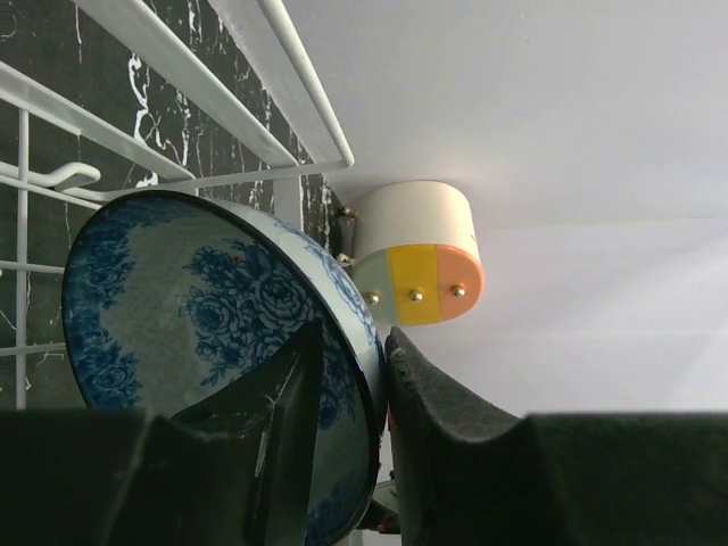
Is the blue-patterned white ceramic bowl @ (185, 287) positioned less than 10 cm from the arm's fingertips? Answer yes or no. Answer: Yes.
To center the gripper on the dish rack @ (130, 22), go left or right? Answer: Left.
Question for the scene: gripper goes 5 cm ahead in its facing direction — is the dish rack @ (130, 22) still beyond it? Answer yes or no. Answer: No.
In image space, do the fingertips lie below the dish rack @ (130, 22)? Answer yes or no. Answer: Yes.
